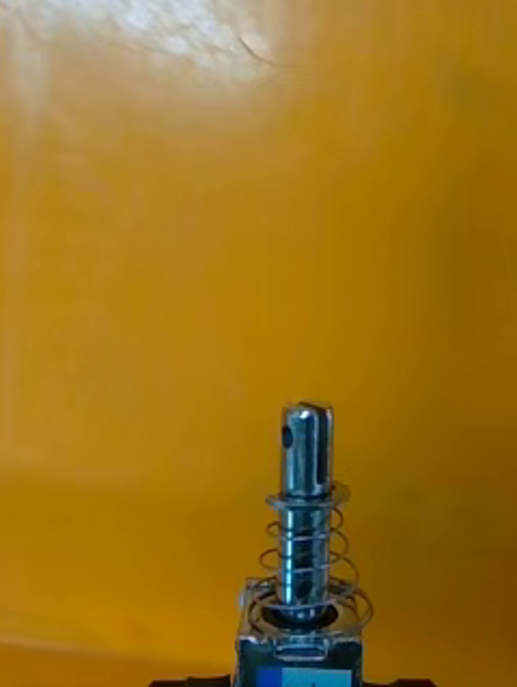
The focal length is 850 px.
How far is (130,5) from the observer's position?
188mm

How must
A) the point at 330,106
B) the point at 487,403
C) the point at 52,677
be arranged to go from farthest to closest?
the point at 52,677, the point at 487,403, the point at 330,106

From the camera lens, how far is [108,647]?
0.243 m

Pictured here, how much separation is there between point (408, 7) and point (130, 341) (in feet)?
0.338

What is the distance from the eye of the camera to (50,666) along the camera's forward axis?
9.48 inches

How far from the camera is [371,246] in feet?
0.668

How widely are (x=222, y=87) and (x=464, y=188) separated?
0.061m

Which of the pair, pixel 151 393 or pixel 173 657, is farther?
pixel 173 657

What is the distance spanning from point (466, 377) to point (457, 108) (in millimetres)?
67

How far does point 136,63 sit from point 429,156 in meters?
0.071

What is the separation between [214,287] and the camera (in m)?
0.208

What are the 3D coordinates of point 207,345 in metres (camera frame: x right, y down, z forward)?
(-0.012, 0.000, 0.213)

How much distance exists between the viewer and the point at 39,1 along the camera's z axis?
0.616 feet

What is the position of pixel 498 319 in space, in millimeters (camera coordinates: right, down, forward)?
(60, -6, 209)

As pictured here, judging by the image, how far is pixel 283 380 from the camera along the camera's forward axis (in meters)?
0.215

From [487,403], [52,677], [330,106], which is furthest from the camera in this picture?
[52,677]

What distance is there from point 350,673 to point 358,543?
13.8 centimetres

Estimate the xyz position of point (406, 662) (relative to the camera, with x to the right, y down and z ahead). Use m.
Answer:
(0.042, 0.090, 0.241)

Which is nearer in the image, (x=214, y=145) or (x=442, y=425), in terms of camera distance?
(x=214, y=145)

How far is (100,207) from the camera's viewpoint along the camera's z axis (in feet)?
0.664

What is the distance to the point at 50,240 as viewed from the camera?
205 mm

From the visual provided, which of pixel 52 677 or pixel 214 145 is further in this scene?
pixel 52 677

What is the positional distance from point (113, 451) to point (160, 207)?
6.5 centimetres
